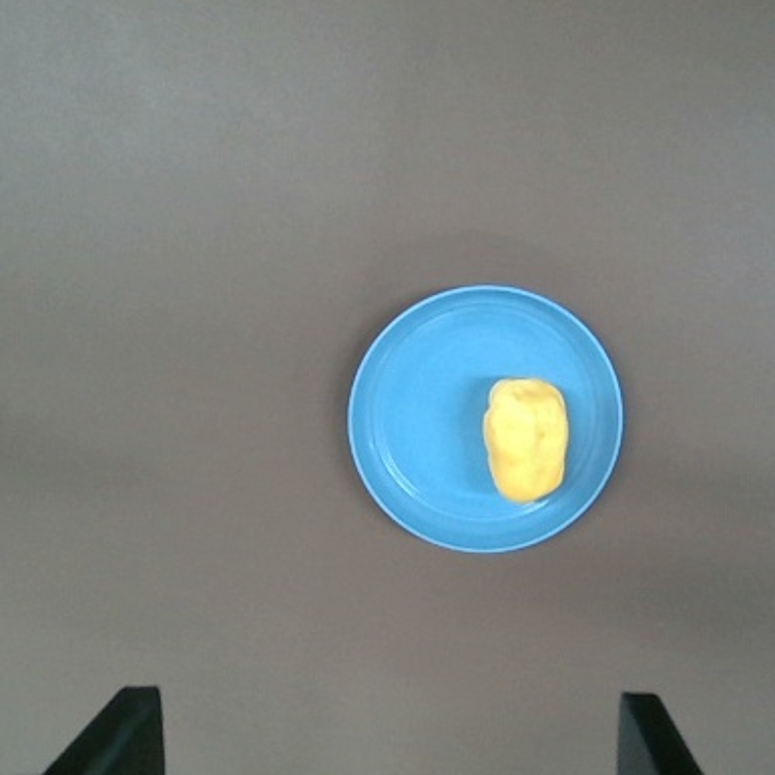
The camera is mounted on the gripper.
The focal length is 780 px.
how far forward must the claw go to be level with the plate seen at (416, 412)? 417 millimetres
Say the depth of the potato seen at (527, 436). 529 millimetres
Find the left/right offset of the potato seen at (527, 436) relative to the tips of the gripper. 67 millimetres to the right
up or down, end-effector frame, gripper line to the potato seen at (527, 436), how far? 10 millimetres up
